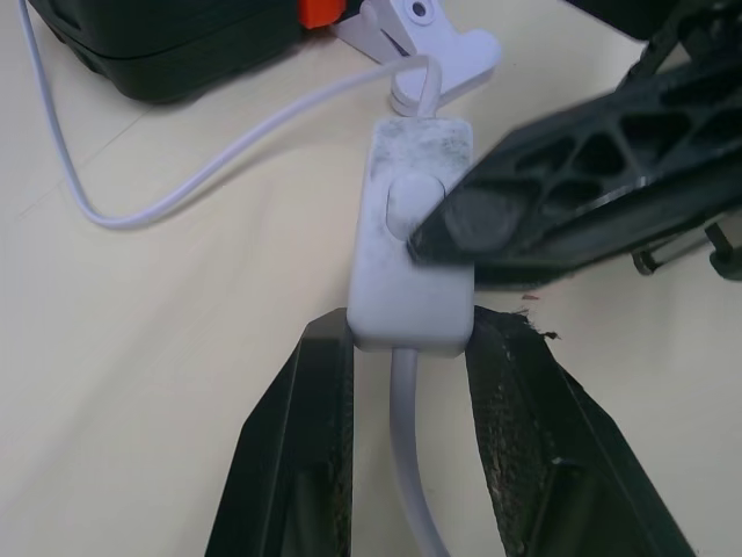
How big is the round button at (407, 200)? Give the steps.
Physical size ≈ 1.3 cm
Opposite edges: (387, 223), (431, 175)
Apparent size = sqrt((431 - 387)^2 + (223 - 175)^2) = 65 px
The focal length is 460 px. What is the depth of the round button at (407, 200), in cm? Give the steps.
Distance = focal length * physical size / apparent size = 460 * 1.3 / 65 = 9.2 cm
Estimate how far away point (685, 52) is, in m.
0.096
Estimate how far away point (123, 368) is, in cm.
18.0
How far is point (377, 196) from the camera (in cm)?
9.1
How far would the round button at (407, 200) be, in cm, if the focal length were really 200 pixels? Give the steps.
Distance = focal length * physical size / apparent size = 200 * 1.3 / 65 = 4.0 cm
